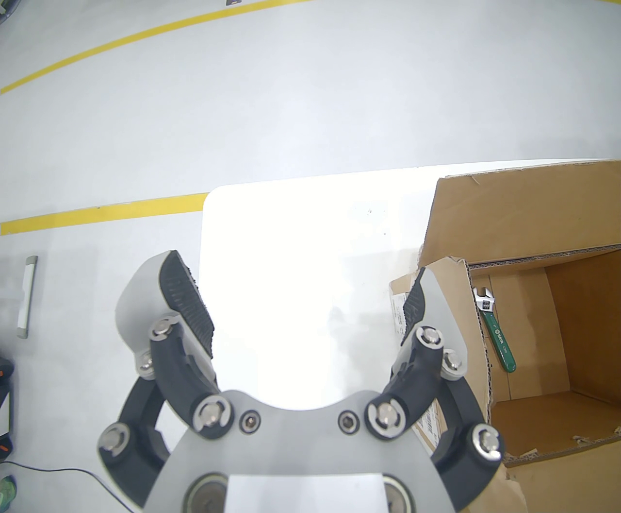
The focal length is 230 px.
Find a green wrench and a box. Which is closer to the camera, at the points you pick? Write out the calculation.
Green wrench: at (496, 334), depth: about 38.9 cm
Box: at (524, 213), depth: about 22.9 cm
Comparison: 22.9 < 38.9
Answer: box
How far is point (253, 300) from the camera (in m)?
0.47
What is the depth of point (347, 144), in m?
1.21
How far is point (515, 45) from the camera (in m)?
1.23
